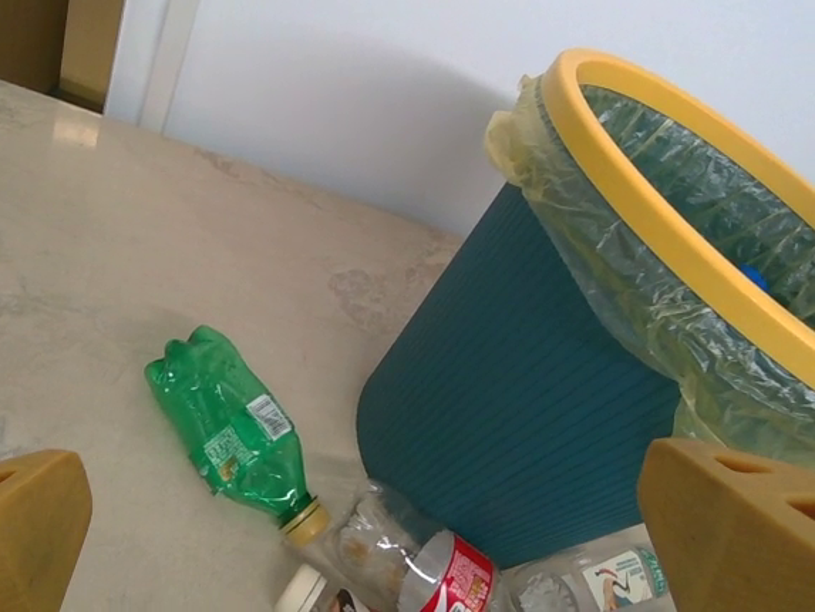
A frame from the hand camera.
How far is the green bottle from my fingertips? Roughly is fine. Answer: about 12 inches
